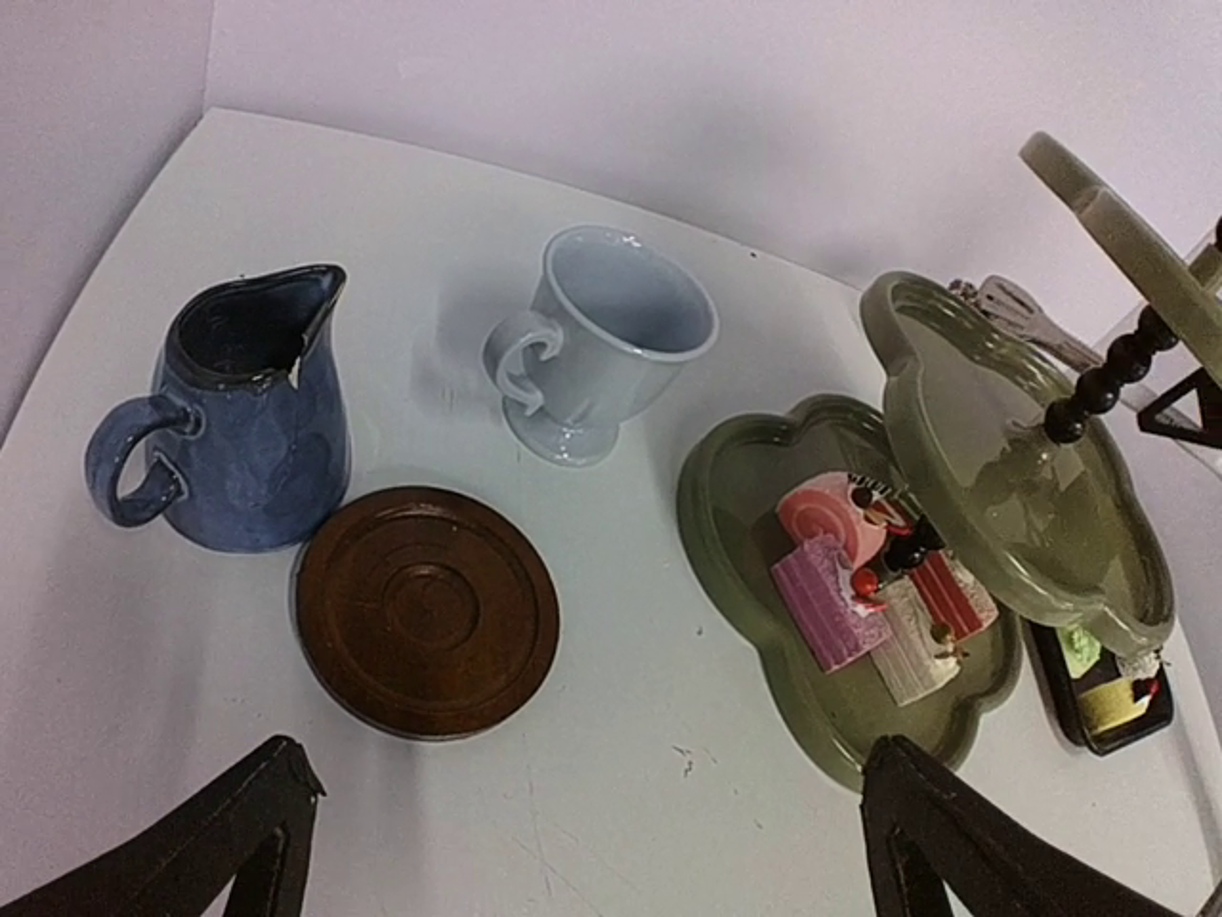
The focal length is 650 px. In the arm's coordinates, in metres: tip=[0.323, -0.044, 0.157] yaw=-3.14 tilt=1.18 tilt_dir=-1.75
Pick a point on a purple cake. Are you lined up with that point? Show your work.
Purple cake: pixel (812, 577)
Going straight down, the gripper lands at: (423, 843)
Gap right in the image ≈ 0.174 m
Gap up in the image ≈ 0.134 m
Image right, in the arm's axes = (cos(yaw), sin(yaw)) = (cos(-3.14), sin(-3.14)) = (-1.000, -0.002)
Image up, in the arm's axes = (-sin(yaw), cos(yaw)) = (0.002, -1.000)
Move = gap right × image right + gap up × image up = 0.174 × (-1.000, -0.002) + 0.134 × (0.002, -1.000) = (-0.174, -0.134) m
New position = tip + move = (0.323, -0.044) + (-0.174, -0.134) = (0.149, -0.178) m
Length of the move = √((-0.174)² + (-0.134)²) = 0.220 m
Lined up (within 0.02 m)? 0.220 ≥ 0.02, so no
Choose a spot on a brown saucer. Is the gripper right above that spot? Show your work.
Brown saucer: pixel (426, 597)
Going straight down, the gripper lands at: (423, 843)
Gap right in the image ≈ -0.012 m
Gap up in the image ≈ 0.098 m
Image right, in the arm's axes = (cos(yaw), sin(yaw)) = (cos(-3.14), sin(-3.14)) = (-1.000, -0.002)
Image up, in the arm's axes = (-sin(yaw), cos(yaw)) = (0.002, -1.000)
Move = gap right × image right + gap up × image up = -0.012 × (-1.000, -0.002) + 0.098 × (0.002, -1.000) = (0.012, -0.098) m
New position = tip + move = (0.323, -0.044) + (0.012, -0.098) = (0.335, -0.142) m
Length of the move = √(0.012² + (-0.098)²) = 0.099 m
Lined up (within 0.02 m)? 0.099 ≥ 0.02, so no
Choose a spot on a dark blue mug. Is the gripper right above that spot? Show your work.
Dark blue mug: pixel (239, 425)
Going straight down, the gripper lands at: (423, 843)
Gap right in the image ≈ -0.095 m
Gap up in the image ≈ 0.113 m
Image right, in the arm's axes = (cos(yaw), sin(yaw)) = (cos(-3.14), sin(-3.14)) = (-1.000, -0.002)
Image up, in the arm's axes = (-sin(yaw), cos(yaw)) = (0.002, -1.000)
Move = gap right × image right + gap up × image up = -0.095 × (-1.000, -0.002) + 0.113 × (0.002, -1.000) = (0.095, -0.113) m
New position = tip + move = (0.323, -0.044) + (0.095, -0.113) = (0.418, -0.157) m
Length of the move = √(0.095² + (-0.113)²) = 0.148 m
Lined up (within 0.02 m)? 0.148 ≥ 0.02, so no
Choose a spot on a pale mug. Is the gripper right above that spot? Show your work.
Pale mug: pixel (587, 354)
Going straight down, the gripper lands at: (423, 843)
Gap right in the image ≈ 0.026 m
Gap up in the image ≈ 0.183 m
Image right, in the arm's axes = (cos(yaw), sin(yaw)) = (cos(-3.14), sin(-3.14)) = (-1.000, -0.002)
Image up, in the arm's axes = (-sin(yaw), cos(yaw)) = (0.002, -1.000)
Move = gap right × image right + gap up × image up = 0.026 × (-1.000, -0.002) + 0.183 × (0.002, -1.000) = (-0.026, -0.183) m
New position = tip + move = (0.323, -0.044) + (-0.026, -0.183) = (0.297, -0.227) m
Length of the move = √((-0.026)² + (-0.183)²) = 0.185 m
Lined up (within 0.02 m)? 0.185 ≥ 0.02, so no
